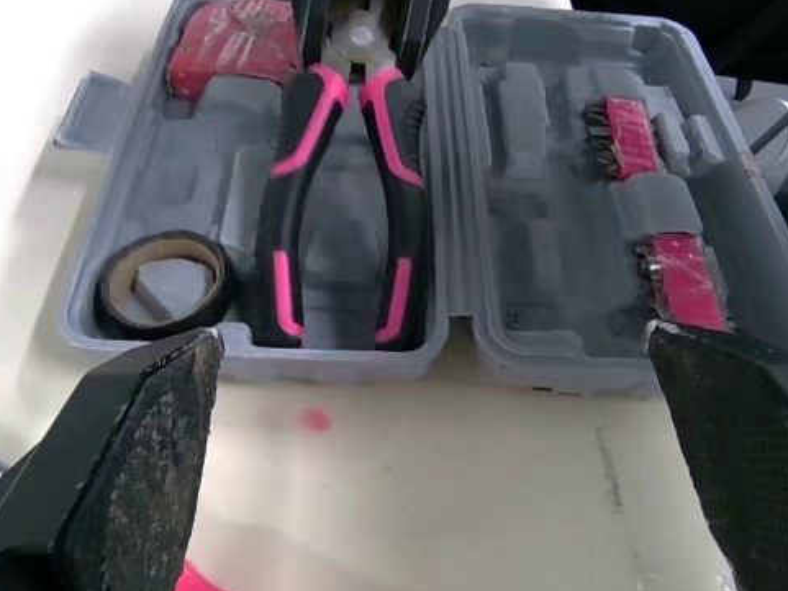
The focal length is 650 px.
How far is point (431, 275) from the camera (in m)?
0.211
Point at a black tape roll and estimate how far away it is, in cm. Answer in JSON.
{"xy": [163, 246], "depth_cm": 21.7}
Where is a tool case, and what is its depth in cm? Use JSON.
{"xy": [536, 233], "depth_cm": 23.4}
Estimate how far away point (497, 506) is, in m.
0.184
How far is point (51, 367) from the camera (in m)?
0.200
